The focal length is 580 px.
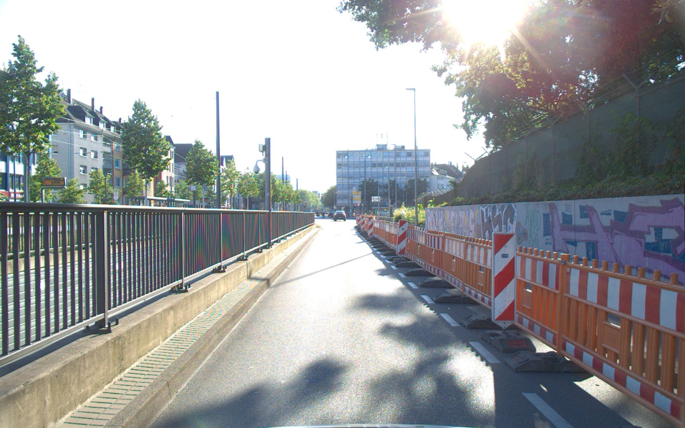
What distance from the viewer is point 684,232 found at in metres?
8.27

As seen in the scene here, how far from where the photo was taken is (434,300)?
400 inches

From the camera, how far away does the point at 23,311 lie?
3.65 meters

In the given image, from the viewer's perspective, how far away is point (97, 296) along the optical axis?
4.66 m

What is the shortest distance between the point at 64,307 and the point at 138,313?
1.56 m

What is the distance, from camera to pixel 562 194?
13.3m

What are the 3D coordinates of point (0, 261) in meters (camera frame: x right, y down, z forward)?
(-1.97, 0.28, 3.27)

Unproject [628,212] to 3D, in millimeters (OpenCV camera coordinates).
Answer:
(4794, 38, 9852)

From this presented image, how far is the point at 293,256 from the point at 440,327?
423 inches

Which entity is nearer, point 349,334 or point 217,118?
point 349,334

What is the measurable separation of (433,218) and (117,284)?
82.9ft

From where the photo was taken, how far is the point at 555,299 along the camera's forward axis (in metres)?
6.19

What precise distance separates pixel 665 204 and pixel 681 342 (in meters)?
5.51

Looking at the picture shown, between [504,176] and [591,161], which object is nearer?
[591,161]

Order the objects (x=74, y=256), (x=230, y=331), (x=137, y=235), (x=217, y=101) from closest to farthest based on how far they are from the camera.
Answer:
(x=74, y=256) < (x=137, y=235) < (x=230, y=331) < (x=217, y=101)

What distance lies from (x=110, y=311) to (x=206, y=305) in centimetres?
303

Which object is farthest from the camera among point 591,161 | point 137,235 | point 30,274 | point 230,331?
point 591,161

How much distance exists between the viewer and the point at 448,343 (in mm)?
6763

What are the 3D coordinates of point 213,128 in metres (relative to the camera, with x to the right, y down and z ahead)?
(-9.90, -5.75, 42.38)

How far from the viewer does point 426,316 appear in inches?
335

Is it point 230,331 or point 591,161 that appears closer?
point 230,331

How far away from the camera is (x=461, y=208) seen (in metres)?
22.9

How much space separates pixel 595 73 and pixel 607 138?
5672 mm
